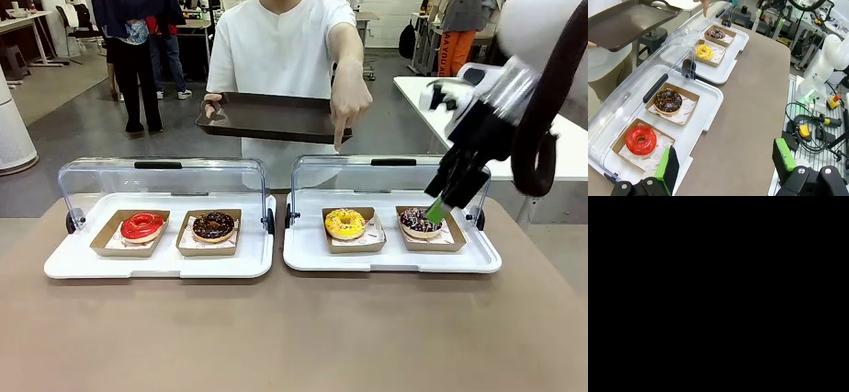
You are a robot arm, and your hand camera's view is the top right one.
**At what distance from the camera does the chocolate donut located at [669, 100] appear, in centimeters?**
56.6 cm

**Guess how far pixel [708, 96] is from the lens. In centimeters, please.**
64.4 cm

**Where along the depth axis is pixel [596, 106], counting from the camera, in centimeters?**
142.2 cm

